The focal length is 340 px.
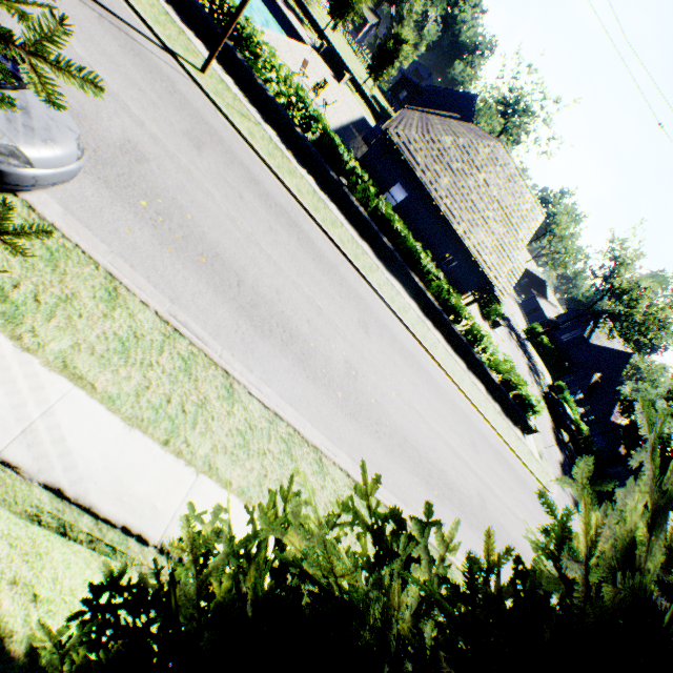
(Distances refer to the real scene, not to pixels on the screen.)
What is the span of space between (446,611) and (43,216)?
24.5ft

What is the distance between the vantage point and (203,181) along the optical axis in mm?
9469

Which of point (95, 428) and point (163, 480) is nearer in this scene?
point (95, 428)

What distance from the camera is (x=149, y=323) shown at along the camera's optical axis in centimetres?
610

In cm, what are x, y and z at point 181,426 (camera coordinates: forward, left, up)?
(564, 260, -151)

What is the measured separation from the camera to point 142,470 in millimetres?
4922

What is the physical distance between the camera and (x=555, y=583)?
152 centimetres

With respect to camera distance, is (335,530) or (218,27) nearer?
(335,530)

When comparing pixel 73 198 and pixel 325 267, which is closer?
pixel 73 198

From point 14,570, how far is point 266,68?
17.8m

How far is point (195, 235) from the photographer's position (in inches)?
323

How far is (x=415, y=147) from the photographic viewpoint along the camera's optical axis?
17656 millimetres

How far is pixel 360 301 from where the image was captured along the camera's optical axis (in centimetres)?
1349

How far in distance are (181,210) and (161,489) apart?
20.9 feet

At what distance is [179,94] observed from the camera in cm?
1069

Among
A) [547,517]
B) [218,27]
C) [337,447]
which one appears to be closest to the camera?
[337,447]

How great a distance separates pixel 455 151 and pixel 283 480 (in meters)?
19.6

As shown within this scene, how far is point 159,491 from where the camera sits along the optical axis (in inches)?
195

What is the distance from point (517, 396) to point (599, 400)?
36.4 m

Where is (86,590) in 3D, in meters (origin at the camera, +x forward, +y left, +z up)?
(3.70, 2.75, -2.79)

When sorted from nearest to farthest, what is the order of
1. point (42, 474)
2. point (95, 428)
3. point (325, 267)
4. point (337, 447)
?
point (42, 474) < point (95, 428) < point (337, 447) < point (325, 267)

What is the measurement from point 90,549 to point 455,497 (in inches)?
429

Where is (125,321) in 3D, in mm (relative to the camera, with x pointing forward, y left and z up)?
(5781, 3622, 262)
